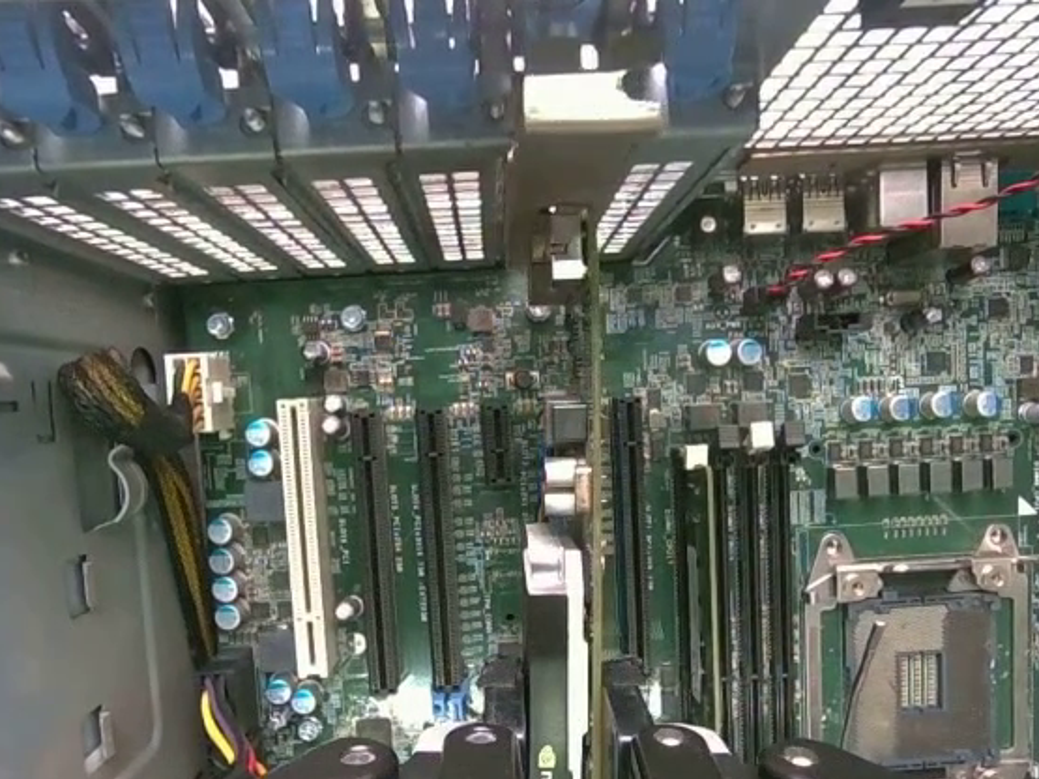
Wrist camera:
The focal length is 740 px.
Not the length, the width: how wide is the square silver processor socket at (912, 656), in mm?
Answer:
77 mm
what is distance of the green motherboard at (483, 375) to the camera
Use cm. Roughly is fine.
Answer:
24 cm
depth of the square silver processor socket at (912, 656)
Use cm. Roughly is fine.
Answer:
24 cm
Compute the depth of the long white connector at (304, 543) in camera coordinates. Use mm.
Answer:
226 mm
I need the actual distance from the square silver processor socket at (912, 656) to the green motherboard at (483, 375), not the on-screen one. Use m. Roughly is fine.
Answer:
0.17 m
